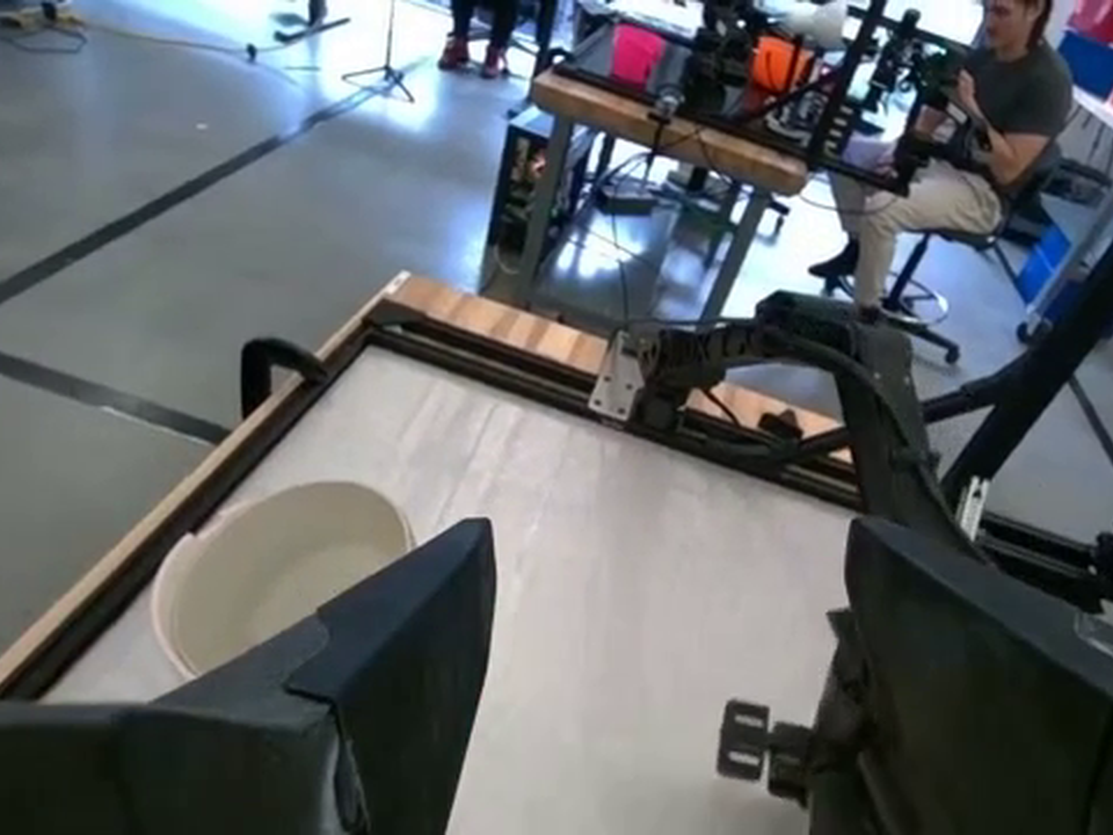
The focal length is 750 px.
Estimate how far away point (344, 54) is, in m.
3.99
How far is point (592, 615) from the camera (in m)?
0.71
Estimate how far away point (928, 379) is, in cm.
295.6
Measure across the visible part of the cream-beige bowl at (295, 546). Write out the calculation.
True span ≈ 17.6 cm
Edges: (156, 627), (384, 497)
Span in the image = √((384 − 156)² + (627 − 497)²) = 262 px
